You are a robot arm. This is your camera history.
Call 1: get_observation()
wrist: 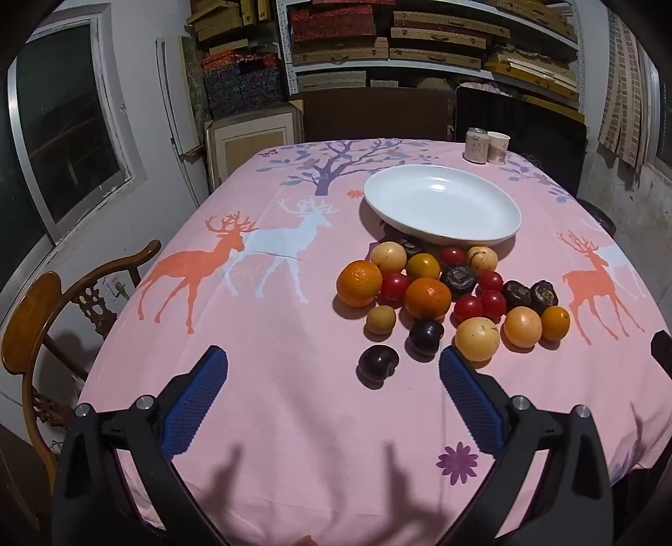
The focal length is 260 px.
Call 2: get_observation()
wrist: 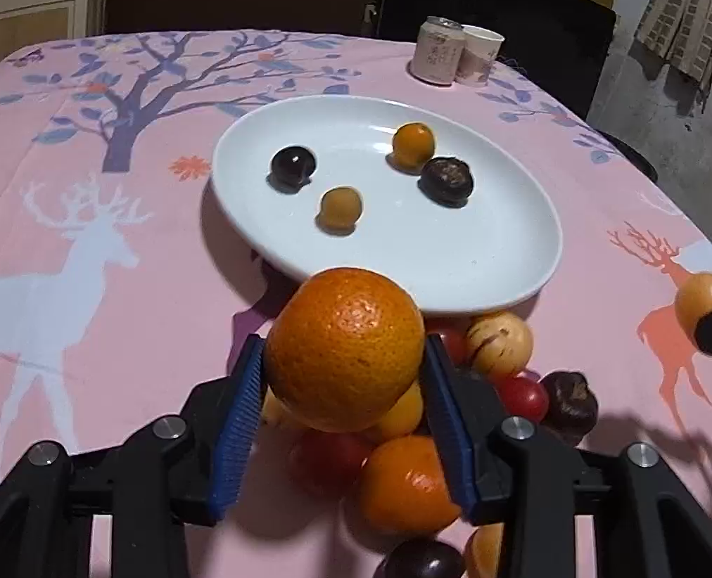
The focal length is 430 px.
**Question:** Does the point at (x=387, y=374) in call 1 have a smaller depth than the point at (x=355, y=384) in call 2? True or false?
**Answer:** False

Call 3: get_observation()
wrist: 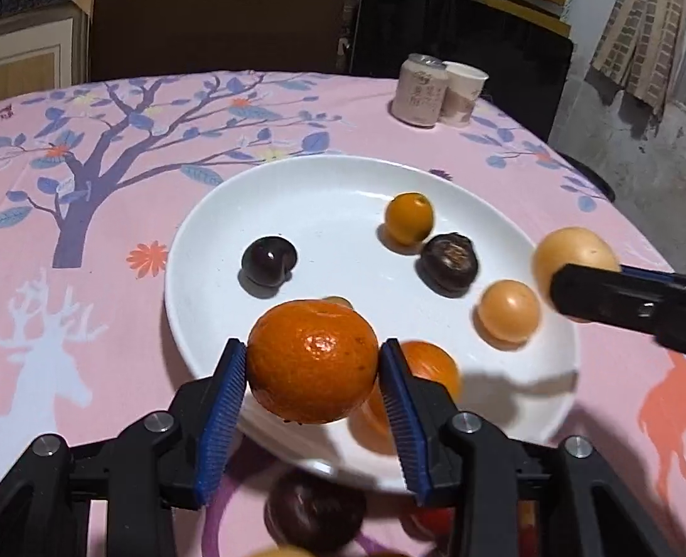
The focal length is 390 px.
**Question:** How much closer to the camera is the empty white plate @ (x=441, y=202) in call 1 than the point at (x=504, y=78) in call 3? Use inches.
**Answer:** 34.9 inches

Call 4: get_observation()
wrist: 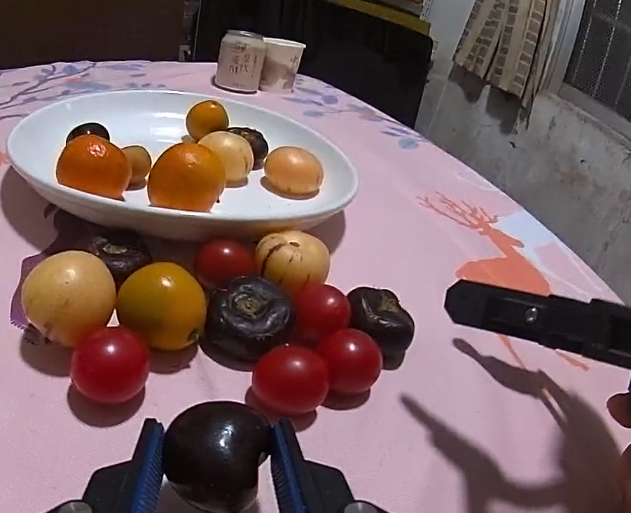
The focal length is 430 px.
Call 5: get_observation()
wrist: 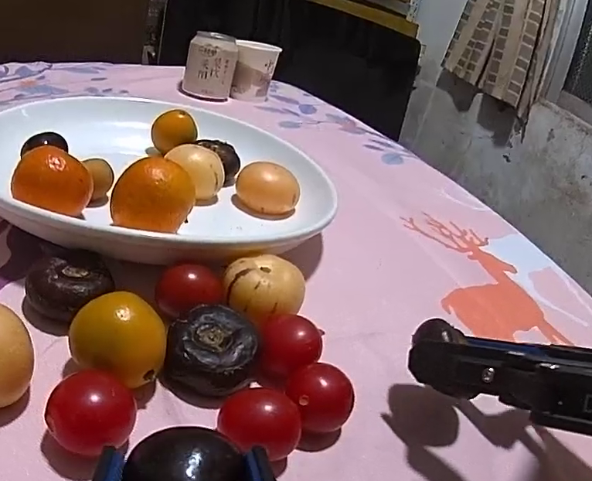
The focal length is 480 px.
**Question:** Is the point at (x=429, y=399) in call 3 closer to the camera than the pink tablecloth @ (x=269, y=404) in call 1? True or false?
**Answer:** True

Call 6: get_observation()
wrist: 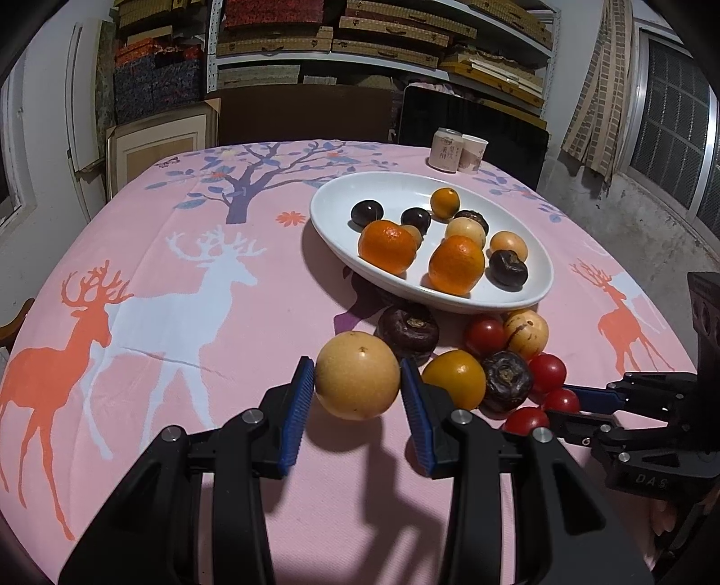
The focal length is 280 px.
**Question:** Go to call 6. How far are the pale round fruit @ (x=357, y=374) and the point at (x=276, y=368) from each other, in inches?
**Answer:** 2.9 inches

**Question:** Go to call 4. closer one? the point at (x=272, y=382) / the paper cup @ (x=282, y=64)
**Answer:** The point at (x=272, y=382)

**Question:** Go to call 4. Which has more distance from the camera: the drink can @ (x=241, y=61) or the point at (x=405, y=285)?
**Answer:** The drink can @ (x=241, y=61)

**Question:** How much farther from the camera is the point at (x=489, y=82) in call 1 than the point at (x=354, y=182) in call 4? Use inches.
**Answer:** 26.7 inches

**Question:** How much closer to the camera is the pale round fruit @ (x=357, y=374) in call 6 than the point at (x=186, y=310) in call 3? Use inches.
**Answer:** 2.9 inches

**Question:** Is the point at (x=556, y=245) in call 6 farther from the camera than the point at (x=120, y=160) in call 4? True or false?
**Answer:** True

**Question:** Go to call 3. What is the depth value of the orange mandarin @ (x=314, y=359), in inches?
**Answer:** 4.3 inches

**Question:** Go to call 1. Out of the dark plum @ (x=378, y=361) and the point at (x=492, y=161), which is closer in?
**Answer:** The dark plum @ (x=378, y=361)

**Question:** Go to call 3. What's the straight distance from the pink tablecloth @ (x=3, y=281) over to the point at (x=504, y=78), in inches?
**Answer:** 63.3 inches

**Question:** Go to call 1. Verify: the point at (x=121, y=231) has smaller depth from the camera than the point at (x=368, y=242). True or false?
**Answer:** False

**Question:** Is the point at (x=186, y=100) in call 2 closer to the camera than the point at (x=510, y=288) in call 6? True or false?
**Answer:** False

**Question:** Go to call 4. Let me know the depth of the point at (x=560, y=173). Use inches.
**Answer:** 54.7 inches

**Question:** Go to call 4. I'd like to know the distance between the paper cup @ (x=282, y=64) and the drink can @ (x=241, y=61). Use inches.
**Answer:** 2.8 inches

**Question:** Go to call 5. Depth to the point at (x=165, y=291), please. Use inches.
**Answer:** 8.2 inches

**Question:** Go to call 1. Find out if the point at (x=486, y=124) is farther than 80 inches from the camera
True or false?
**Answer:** False

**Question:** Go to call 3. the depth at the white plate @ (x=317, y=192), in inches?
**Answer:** 11.6 inches

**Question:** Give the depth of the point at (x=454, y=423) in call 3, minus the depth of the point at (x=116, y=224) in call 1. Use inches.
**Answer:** -32.6 inches

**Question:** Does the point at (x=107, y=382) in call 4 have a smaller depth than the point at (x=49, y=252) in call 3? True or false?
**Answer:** True

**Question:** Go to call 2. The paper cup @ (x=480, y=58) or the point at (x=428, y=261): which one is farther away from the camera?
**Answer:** The paper cup @ (x=480, y=58)

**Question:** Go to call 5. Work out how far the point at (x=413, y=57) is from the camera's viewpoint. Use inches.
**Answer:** 69.0 inches

